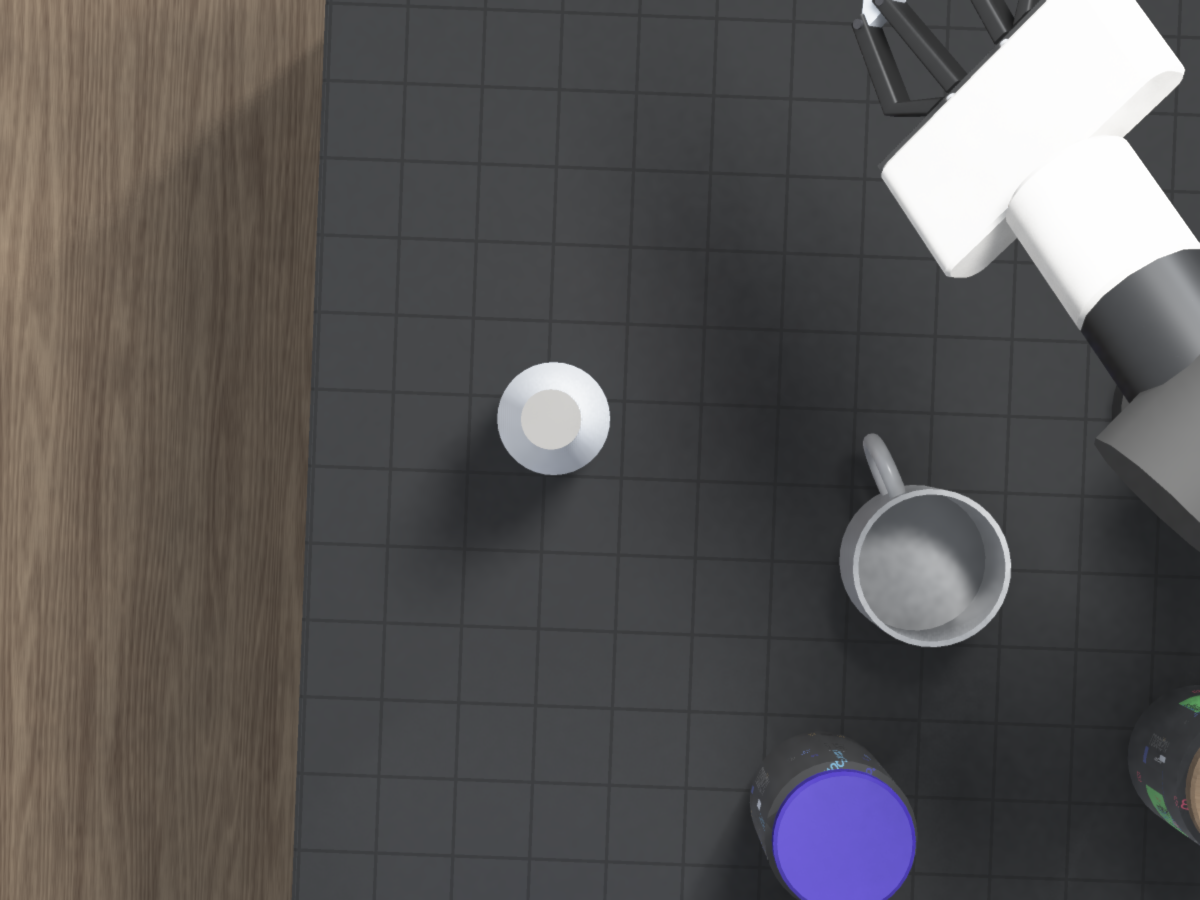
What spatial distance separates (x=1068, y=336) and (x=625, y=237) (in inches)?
10.48

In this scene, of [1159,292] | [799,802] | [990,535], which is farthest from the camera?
[990,535]

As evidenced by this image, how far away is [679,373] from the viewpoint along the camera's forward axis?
151.4 centimetres

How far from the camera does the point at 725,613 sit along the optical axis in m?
1.517

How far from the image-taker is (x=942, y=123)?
1103 millimetres

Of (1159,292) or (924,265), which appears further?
(924,265)

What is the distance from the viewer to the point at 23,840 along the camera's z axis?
93.70 inches

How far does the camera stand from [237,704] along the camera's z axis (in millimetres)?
2379

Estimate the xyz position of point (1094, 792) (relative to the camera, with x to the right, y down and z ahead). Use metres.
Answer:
(0.291, 0.201, 1.519)

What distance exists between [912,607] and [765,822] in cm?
19.0

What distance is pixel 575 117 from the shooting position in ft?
4.959

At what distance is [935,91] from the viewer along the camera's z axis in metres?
1.512

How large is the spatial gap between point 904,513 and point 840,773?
0.205 m

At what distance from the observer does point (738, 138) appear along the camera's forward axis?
1.512 metres

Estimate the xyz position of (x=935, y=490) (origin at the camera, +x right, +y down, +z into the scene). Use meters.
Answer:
(0.187, 0.023, 1.439)

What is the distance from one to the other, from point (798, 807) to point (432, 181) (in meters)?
0.427

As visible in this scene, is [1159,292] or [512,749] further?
[512,749]
